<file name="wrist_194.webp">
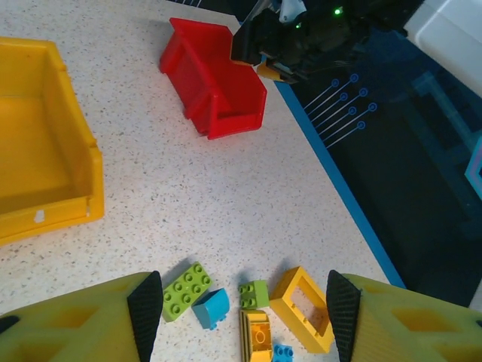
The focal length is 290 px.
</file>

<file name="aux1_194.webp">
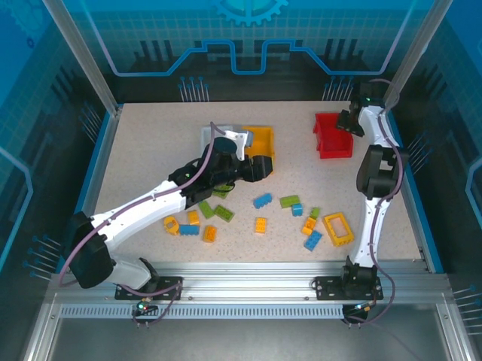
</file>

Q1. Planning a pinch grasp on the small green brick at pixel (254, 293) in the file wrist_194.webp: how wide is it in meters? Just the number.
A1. 0.038

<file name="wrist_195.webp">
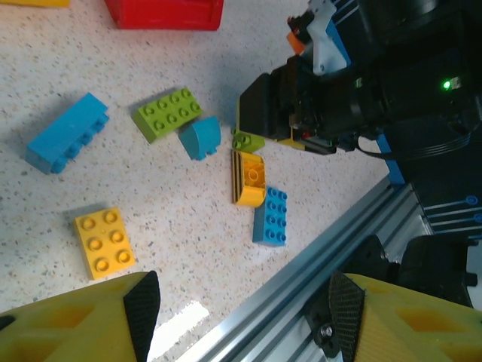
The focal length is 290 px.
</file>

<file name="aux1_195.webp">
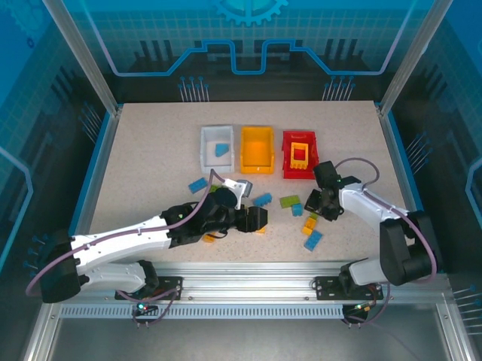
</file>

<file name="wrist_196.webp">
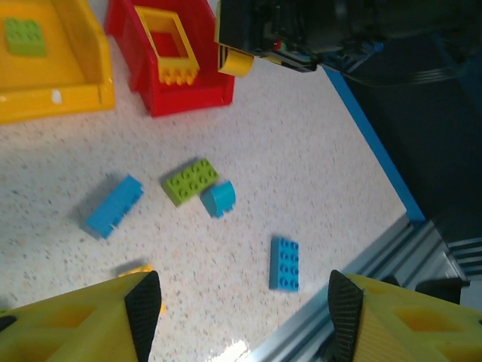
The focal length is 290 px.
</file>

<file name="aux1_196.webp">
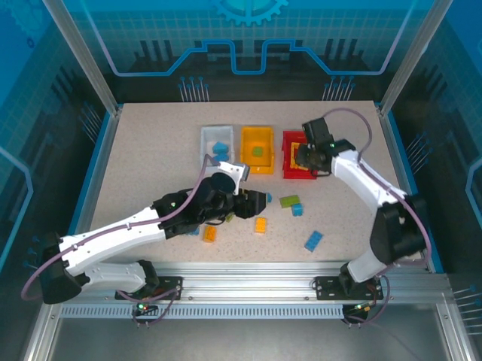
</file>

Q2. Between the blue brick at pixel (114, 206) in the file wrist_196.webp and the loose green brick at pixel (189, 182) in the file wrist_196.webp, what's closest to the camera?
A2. blue brick

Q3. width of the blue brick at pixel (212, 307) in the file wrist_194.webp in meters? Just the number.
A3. 0.040

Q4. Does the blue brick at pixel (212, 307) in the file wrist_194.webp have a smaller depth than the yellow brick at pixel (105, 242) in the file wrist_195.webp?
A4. nope

